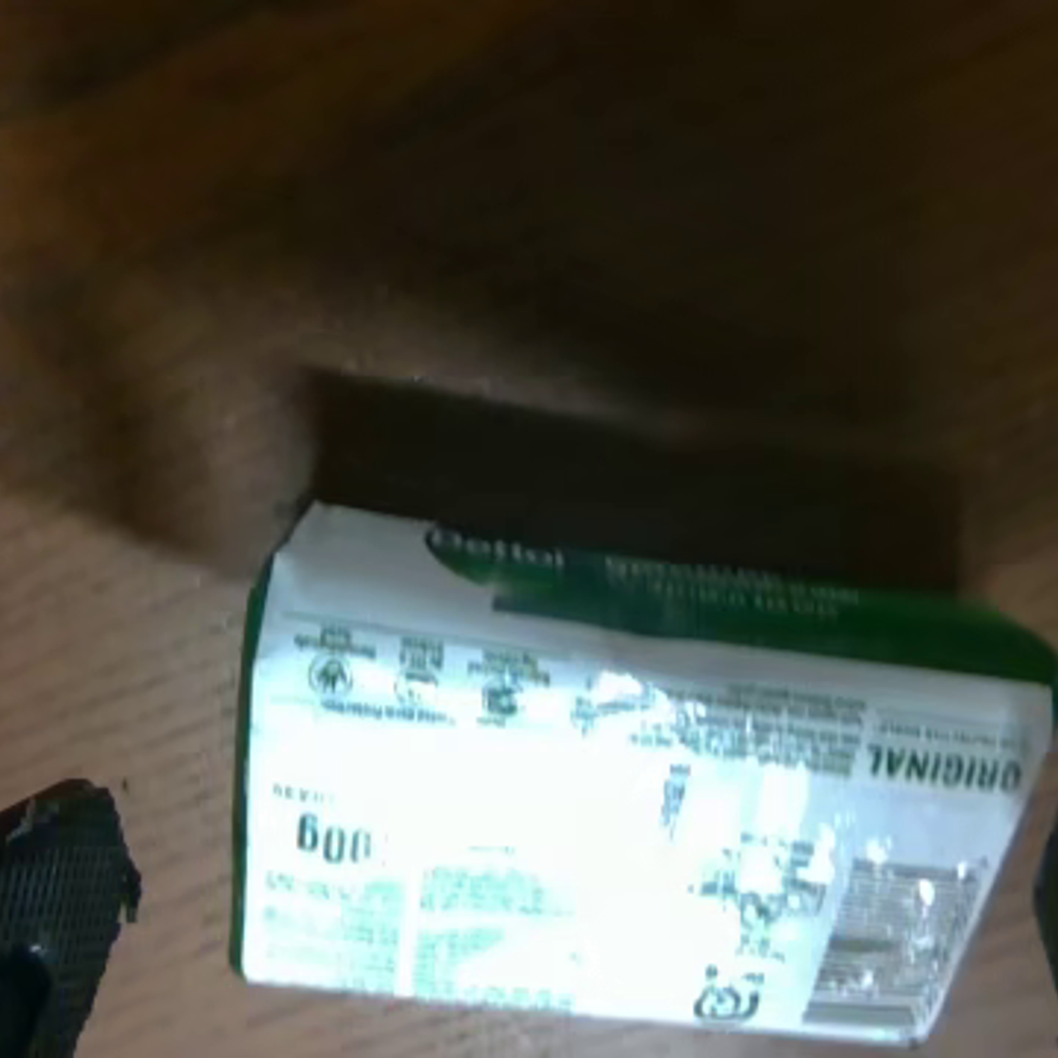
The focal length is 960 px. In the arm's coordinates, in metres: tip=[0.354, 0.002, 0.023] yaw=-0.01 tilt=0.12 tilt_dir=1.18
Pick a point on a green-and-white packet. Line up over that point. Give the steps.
Green-and-white packet: pixel (633, 780)
Spot straight below the gripper: (562, 819)
Offset right in the picture: about 0.008 m
Offset up in the picture: about 0.005 m
Picture right, in the arm's axes = (cos(yaw), sin(yaw)) = (cos(-0.01), sin(-0.01)) = (1.000, -0.010)
Picture up, in the arm's axes = (-sin(yaw), cos(yaw)) = (0.010, 1.000)
Move = offset right * picture right + offset up * picture up = 0.008 * (1.000, -0.010) + 0.005 * (0.010, 1.000) = (0.008, 0.005) m
New position = tip + move = (0.354, 0.002) + (0.008, 0.005) = (0.362, 0.007) m
Distance to move = sqrt(0.008^2 + 0.005^2) = 0.009 m
Lined up before moving (within 0.02 m)? 0.009 < 0.02, so yes
